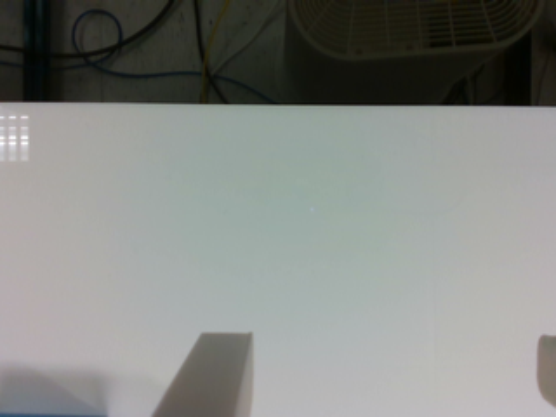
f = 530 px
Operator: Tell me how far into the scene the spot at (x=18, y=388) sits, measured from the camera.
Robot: roughly 32.7 centimeters
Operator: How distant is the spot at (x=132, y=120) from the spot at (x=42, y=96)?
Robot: roughly 109.7 centimeters
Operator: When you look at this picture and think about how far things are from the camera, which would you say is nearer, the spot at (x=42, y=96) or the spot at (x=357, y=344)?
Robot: the spot at (x=357, y=344)
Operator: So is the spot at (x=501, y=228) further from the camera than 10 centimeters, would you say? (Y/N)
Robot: Y
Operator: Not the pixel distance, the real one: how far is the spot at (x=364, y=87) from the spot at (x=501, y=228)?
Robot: roughly 68.6 centimeters
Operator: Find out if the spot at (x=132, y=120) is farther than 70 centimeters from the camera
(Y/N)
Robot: N
